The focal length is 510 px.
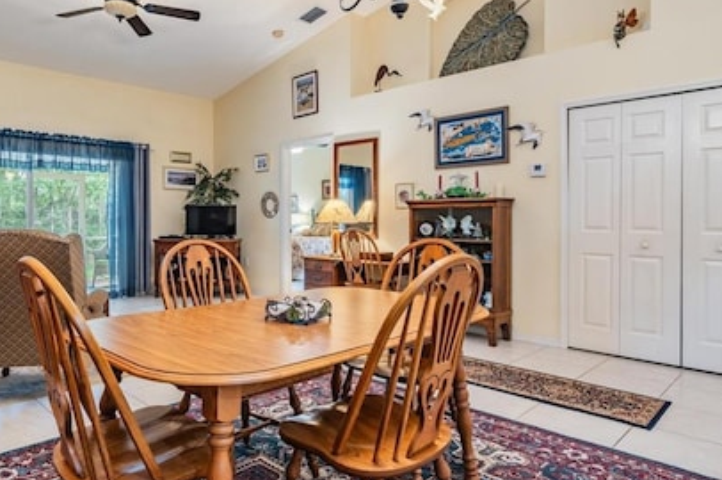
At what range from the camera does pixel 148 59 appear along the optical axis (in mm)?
5768

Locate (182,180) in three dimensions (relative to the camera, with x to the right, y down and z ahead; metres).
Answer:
(-2.63, -0.87, 7.07)

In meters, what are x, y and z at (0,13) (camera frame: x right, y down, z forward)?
(-3.43, -2.17, 4.31)

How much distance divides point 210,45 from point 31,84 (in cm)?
219

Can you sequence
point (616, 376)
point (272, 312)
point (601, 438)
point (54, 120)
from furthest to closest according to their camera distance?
point (54, 120)
point (616, 376)
point (601, 438)
point (272, 312)

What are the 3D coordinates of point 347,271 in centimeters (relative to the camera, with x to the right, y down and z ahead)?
(-16, 29, 480)

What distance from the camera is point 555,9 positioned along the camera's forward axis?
4576 mm

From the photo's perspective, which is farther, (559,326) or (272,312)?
(559,326)

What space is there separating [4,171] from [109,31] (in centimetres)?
211

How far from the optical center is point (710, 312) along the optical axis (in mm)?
3942

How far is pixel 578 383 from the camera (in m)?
3.53

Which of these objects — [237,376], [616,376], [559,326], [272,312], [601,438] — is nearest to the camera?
[237,376]

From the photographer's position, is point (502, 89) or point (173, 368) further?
point (502, 89)

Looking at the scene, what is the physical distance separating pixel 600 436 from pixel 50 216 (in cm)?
607

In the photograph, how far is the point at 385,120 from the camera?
5.42 m

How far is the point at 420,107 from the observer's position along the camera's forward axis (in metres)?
5.15

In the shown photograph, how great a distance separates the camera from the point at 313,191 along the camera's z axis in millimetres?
8089

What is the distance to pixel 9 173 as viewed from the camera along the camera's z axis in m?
5.40

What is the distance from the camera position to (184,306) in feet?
7.49

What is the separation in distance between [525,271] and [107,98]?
536cm

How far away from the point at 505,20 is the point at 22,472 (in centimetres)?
496

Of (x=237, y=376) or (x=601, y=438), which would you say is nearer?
(x=237, y=376)

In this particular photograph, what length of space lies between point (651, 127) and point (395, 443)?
359 cm
